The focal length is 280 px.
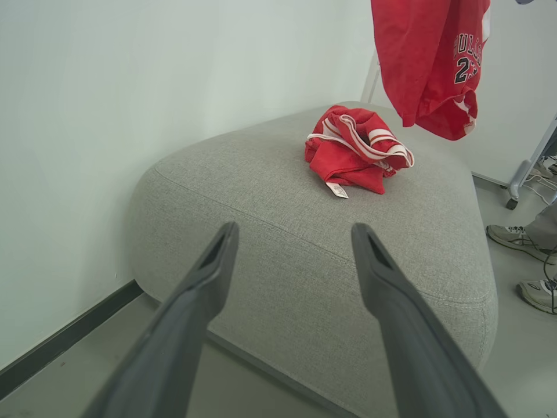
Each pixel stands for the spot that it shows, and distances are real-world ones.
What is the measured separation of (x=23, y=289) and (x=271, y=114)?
67.0cm

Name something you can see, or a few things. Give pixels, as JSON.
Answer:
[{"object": "shorts", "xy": [427, 57]}]

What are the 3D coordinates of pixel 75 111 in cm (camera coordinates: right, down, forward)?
(-26.8, -12.9, 38.2)

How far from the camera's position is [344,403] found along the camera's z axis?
37.7cm

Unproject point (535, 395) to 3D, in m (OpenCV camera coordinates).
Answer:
(0.583, 0.423, 0.551)

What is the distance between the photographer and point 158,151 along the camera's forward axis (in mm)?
530

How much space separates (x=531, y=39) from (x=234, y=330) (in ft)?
6.070

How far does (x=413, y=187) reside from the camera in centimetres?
45.9

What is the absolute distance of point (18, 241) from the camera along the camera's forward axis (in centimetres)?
37.8

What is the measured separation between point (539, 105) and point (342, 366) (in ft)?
5.881

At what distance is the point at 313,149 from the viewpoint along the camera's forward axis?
1.480 feet

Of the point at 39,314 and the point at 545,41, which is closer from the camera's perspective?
the point at 39,314

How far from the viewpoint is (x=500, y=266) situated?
95.4 centimetres

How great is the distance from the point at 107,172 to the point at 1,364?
0.336 metres

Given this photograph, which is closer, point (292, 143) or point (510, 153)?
point (292, 143)

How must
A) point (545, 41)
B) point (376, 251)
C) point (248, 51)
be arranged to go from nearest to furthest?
point (376, 251)
point (248, 51)
point (545, 41)

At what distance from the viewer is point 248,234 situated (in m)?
0.368

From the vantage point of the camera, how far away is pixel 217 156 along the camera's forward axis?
46.0 centimetres
